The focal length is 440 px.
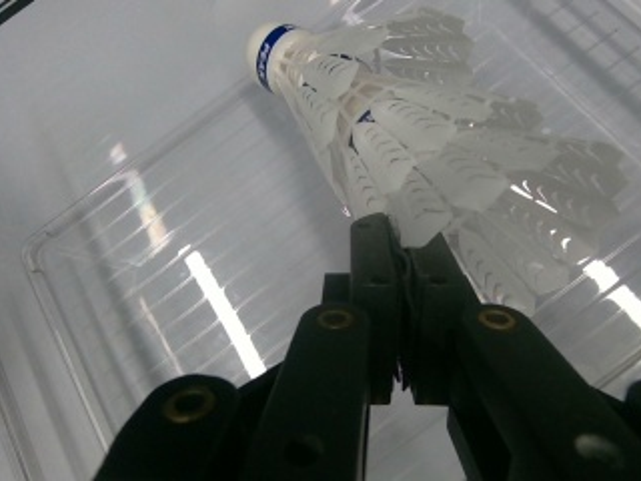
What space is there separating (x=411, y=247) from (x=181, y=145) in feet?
0.428

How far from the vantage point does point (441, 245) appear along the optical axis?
0.095 m

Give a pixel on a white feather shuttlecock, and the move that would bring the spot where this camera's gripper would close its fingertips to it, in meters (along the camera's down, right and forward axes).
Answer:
(413, 111), offset (-0.043, 0.007, 0.003)

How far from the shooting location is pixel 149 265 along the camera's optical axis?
0.180 metres

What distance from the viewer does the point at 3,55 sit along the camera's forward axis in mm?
233

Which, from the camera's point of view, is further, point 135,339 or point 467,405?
point 135,339

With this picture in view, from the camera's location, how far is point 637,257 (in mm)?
134

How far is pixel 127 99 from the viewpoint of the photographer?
20.6 cm

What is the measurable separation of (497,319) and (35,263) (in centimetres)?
19.5

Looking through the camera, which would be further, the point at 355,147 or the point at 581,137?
the point at 581,137

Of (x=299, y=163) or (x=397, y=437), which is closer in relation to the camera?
(x=397, y=437)

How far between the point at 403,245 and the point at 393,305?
22 millimetres

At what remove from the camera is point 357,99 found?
0.391 feet

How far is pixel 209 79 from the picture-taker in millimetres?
197

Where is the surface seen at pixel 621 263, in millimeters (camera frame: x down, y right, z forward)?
(8, 99, 135)

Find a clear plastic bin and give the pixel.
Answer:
(83, 291)

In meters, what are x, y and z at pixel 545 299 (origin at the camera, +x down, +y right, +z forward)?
(0.020, 0.075, 0.138)

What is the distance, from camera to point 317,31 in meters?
0.189
